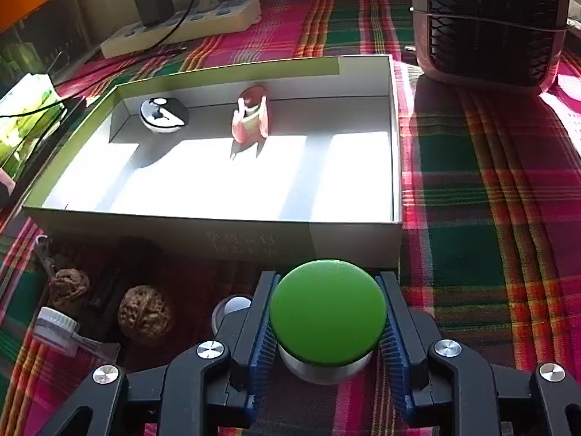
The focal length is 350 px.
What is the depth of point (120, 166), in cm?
24.3
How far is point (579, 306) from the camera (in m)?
0.13
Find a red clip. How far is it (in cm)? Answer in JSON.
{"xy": [251, 120], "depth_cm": 23.7}
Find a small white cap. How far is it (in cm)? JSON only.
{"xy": [54, 321], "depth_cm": 13.2}
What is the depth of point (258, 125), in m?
0.24
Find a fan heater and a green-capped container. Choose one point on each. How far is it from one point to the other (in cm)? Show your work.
Fan heater: at (490, 8), depth ≈ 19.9 cm
Green-capped container: at (326, 321), depth ≈ 9.4 cm
Gap in the image plane ≈ 19.8 cm
Depth gap = 19.9 - 9.4 = 10.5 cm
Distance = √(gap in the image plane² + depth gap²) = √(19.8² + 10.5²) = 22.4 cm
